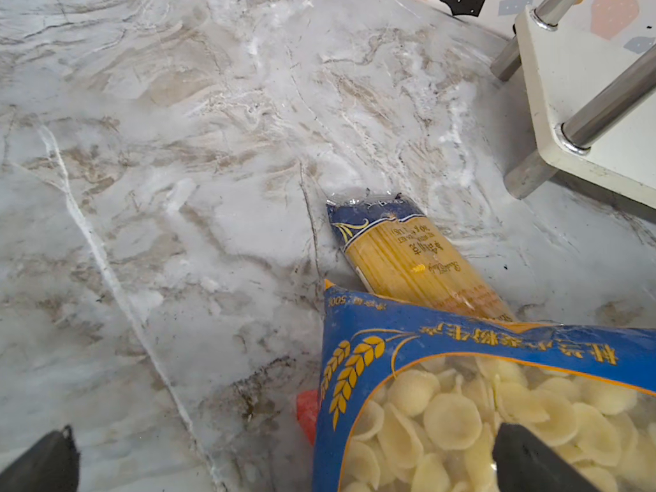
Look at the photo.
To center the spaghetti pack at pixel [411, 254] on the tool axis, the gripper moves 79 millimetres to the right and 52 millimetres down.
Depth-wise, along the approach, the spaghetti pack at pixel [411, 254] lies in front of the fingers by 164 millimetres.
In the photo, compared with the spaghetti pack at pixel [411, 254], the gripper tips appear lower.
